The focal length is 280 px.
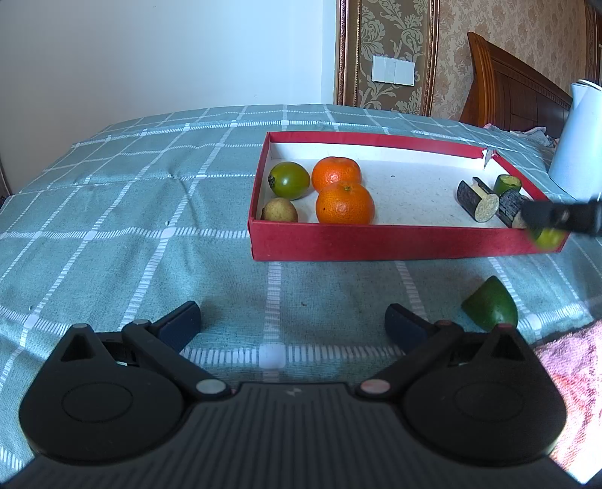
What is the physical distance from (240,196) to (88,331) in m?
0.202

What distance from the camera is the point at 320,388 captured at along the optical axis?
61mm

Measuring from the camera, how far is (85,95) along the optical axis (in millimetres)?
615

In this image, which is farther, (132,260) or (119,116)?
(119,116)

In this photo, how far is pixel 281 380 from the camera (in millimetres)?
123

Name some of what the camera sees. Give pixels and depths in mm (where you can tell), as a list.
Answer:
- pink towel [572,376]
- wall switch [393,70]: 763 mm
- white jug [578,139]
- checked green cloth [132,211]: 241 mm

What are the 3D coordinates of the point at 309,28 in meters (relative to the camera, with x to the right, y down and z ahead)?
(0.049, -0.656, 0.698)

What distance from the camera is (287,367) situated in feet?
0.419

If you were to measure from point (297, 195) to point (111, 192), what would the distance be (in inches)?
8.62

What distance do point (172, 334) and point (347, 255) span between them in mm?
122

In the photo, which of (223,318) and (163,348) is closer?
(163,348)

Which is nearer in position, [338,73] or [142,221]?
[142,221]

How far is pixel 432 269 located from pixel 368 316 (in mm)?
68

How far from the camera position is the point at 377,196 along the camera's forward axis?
0.260 meters

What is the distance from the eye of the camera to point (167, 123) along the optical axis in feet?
1.655

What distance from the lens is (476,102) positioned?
865mm

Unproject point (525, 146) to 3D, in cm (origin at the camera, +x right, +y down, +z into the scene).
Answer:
(62.9, -24.6, 53.2)

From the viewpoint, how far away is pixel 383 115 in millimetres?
556
